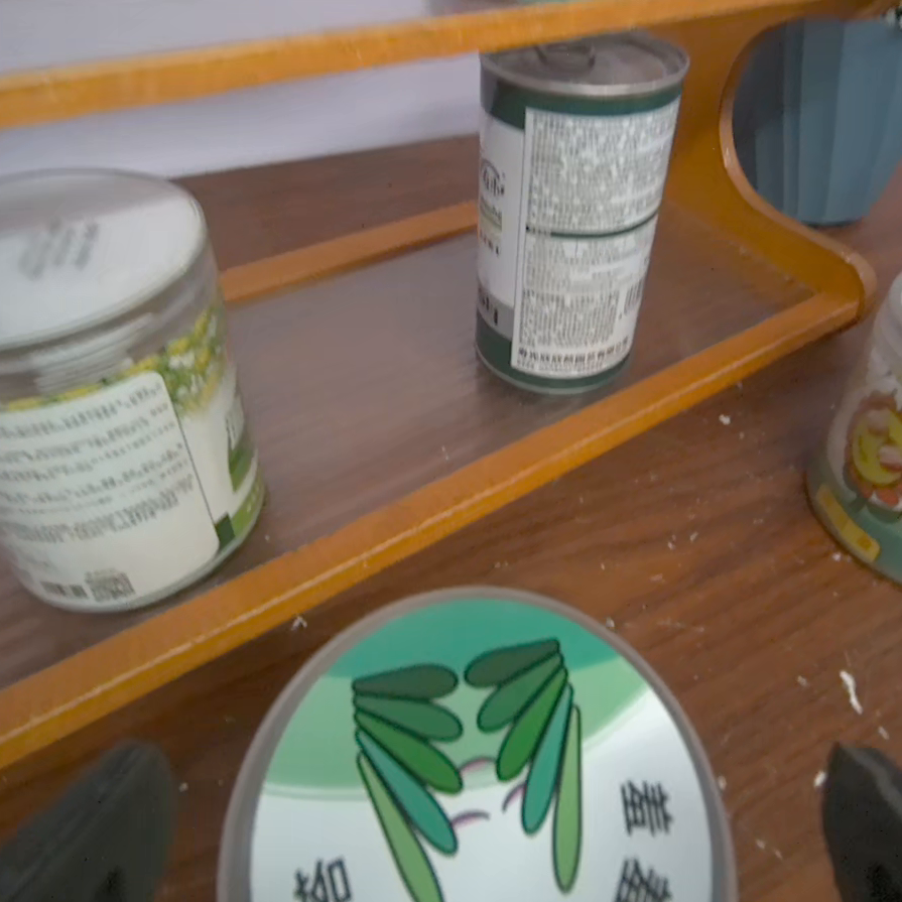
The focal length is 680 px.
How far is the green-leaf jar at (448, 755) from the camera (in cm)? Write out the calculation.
True size ≈ 8.0 cm
Opposite edges: (247, 755), (703, 755)
Size in the image = 703 - 247 = 456 px
Distance from the camera = focal length * true size / size in the image = 680 * 8.0 / 456 = 11.9 cm
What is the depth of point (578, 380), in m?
0.299
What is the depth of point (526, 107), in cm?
23.2
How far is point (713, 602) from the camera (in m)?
0.242
